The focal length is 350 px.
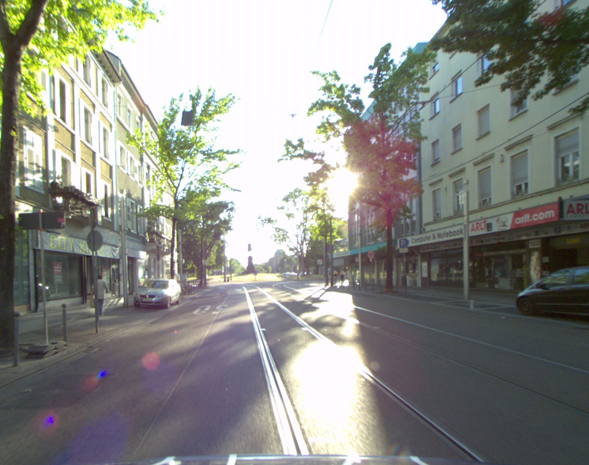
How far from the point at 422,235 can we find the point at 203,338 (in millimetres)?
20690

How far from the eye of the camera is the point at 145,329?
10.7 m

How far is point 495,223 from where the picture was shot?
19.5 meters

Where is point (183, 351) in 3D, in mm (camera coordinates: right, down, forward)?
(-2503, 2659, 7354)

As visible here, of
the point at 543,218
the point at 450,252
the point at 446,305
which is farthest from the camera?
the point at 450,252

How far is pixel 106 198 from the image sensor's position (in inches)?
877

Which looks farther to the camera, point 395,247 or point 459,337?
point 395,247

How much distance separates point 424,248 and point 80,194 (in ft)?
81.1

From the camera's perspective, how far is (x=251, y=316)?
13.9m

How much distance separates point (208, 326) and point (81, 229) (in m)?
11.0

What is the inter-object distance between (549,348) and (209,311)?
1177cm

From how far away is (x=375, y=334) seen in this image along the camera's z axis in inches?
387

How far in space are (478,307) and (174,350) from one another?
14115 mm

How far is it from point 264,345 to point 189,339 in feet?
6.94

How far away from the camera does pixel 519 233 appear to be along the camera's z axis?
64.1 ft

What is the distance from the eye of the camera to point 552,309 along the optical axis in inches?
475

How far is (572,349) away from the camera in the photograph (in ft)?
27.2

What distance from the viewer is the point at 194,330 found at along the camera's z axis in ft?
33.3

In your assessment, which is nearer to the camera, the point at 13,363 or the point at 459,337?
the point at 13,363

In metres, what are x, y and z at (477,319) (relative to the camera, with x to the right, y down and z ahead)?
(6.15, 3.10, 13.23)

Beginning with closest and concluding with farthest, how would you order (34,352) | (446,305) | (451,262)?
(34,352)
(446,305)
(451,262)

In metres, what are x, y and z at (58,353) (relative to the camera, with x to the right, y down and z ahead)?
(-4.93, 2.49, 6.39)

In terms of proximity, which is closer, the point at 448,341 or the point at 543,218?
the point at 448,341
